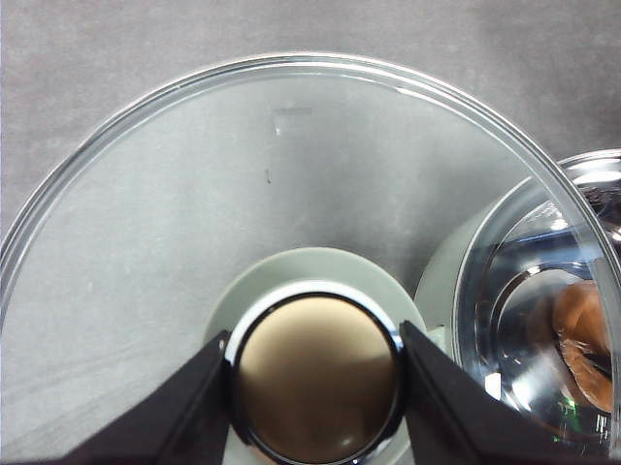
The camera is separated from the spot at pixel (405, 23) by four hundred eighty-two millimetres.
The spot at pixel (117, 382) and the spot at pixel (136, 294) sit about seventy-six millimetres from each other.
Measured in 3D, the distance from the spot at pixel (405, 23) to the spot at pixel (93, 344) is four hundred forty-eight millimetres.
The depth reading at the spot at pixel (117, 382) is three hundred eighty-four millimetres.
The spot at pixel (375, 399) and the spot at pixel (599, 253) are one hundred twenty-three millimetres apart.
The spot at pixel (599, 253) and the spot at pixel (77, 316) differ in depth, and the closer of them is the spot at pixel (599, 253).
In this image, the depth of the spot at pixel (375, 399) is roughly one hundred two millimetres.
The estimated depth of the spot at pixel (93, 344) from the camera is three hundred ninety-four millimetres.
